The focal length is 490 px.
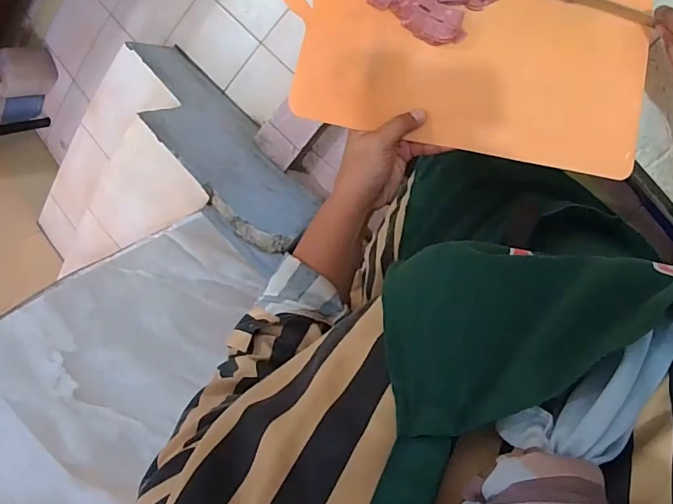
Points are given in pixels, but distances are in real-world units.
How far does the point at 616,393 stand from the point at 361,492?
11.2cm

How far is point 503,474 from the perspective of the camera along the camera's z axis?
0.485 feet

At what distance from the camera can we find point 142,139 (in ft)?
3.25

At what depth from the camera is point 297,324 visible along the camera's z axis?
0.42 meters

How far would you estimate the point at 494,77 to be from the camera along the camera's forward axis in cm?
42.9

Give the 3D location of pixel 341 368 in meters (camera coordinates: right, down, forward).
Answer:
(0.001, 0.058, 0.240)

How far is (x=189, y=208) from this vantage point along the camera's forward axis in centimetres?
100.7

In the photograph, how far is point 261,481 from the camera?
0.624ft

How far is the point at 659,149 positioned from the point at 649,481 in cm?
42.0

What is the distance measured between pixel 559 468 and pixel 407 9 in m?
0.41

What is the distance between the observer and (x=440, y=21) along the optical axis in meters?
0.42

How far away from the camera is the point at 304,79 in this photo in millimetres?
410

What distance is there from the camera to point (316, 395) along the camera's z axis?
0.743 ft

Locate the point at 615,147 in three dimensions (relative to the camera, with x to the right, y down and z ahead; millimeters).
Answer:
(261, -99, 399)

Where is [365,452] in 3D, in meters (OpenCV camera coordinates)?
(0.009, 0.086, 0.196)
